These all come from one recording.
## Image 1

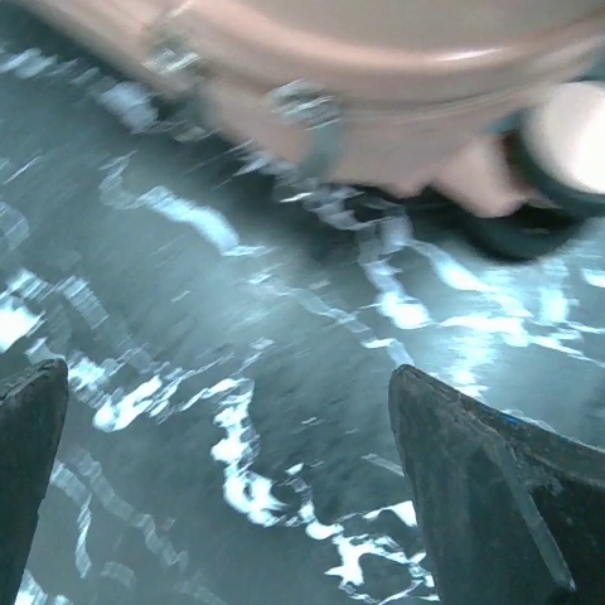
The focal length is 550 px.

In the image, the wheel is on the right.
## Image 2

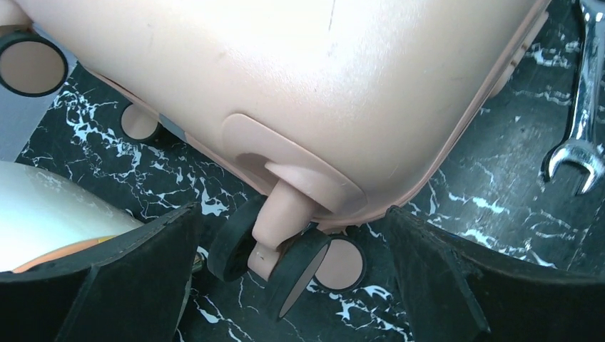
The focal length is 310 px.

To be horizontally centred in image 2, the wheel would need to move right.
